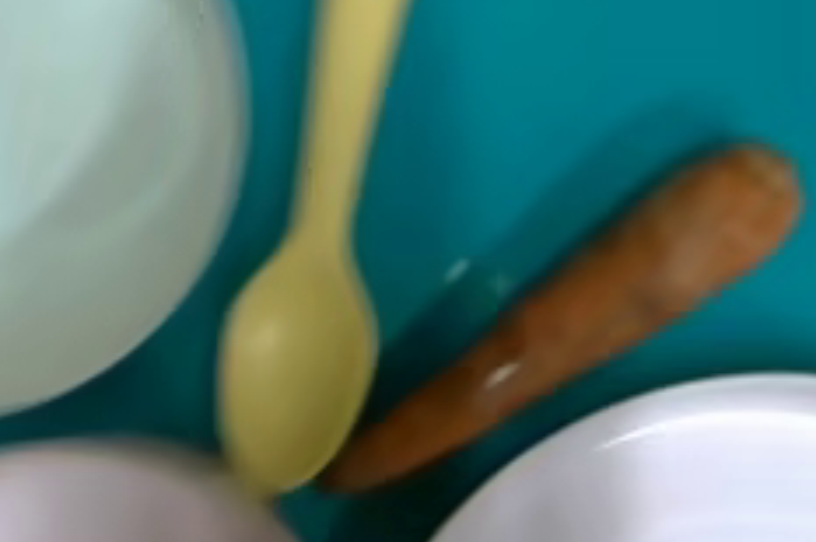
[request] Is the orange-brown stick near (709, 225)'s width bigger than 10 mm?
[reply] yes
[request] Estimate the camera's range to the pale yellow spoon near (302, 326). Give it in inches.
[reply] ~10.0 in
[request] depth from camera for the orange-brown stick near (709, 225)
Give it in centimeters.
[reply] ~23.9 cm
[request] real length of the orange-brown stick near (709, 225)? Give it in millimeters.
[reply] ~125 mm
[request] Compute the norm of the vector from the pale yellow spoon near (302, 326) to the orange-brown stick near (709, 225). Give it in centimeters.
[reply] ~9.1 cm
